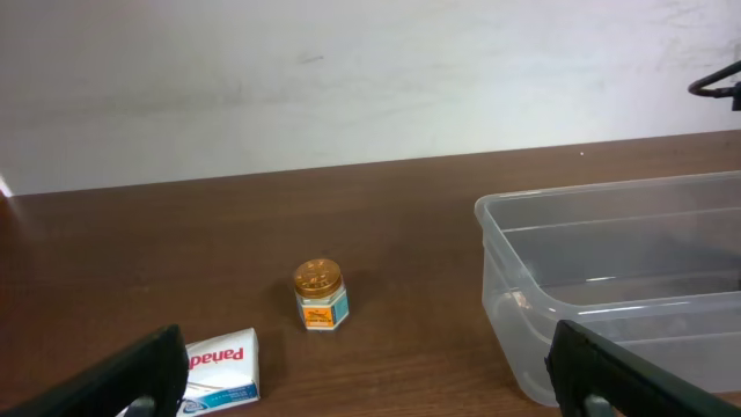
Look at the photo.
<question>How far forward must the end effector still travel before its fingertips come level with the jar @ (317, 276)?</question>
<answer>17.4 cm</answer>
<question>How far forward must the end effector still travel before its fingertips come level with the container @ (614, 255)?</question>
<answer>20.4 cm</answer>
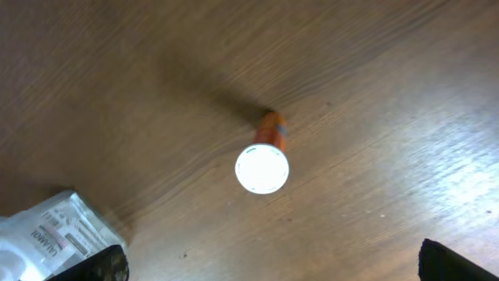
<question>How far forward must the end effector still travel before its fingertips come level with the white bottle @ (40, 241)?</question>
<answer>15.0 cm</answer>
